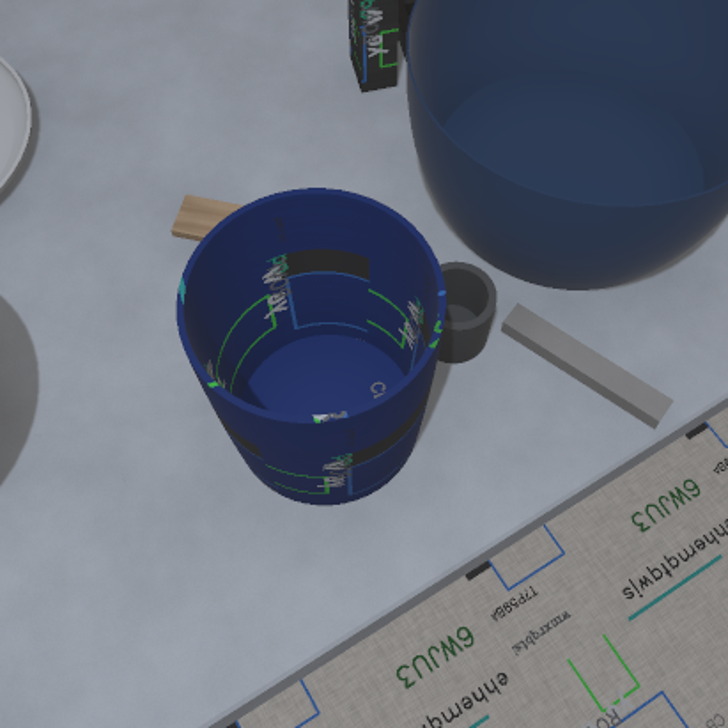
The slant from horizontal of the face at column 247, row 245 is 88 deg.
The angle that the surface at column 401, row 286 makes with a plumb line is 3 deg.
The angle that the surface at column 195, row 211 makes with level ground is 0 deg.
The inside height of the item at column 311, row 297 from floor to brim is 120 millimetres.
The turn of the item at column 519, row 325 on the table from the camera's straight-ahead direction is 50 deg.
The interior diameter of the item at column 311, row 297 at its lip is 104 millimetres.
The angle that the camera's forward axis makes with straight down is 26 deg.
